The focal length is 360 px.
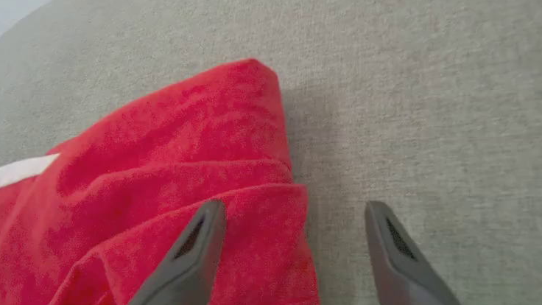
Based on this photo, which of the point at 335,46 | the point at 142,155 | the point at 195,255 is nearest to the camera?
the point at 195,255

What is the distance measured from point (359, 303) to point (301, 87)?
0.313 ft

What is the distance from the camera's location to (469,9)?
0.471 feet

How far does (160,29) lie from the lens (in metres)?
0.257

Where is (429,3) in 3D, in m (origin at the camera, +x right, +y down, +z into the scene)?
(0.068, -0.065, 0.155)

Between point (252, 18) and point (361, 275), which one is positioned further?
point (252, 18)

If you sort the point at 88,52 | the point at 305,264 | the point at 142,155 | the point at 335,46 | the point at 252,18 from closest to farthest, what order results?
the point at 305,264
the point at 142,155
the point at 335,46
the point at 252,18
the point at 88,52

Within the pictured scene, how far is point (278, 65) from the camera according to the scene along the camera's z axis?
181 millimetres

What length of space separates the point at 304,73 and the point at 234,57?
0.049 m

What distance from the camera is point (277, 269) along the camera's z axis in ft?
0.372

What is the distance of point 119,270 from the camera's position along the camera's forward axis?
11.4 cm

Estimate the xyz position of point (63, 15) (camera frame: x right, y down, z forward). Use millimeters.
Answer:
(-218, -144, 399)

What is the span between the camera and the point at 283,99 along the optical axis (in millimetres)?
170

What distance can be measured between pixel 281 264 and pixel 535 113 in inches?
3.83

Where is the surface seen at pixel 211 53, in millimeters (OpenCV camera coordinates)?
(-34, -57, 214)

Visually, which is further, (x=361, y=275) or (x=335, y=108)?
(x=335, y=108)

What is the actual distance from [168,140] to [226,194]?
3.9 cm

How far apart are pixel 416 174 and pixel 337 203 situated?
0.100ft

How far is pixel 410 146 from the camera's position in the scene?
5.17 inches

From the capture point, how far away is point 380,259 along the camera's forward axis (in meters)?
0.088

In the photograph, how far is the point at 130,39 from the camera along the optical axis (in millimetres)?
272

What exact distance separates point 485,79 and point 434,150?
32mm

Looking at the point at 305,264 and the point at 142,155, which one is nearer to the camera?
the point at 305,264
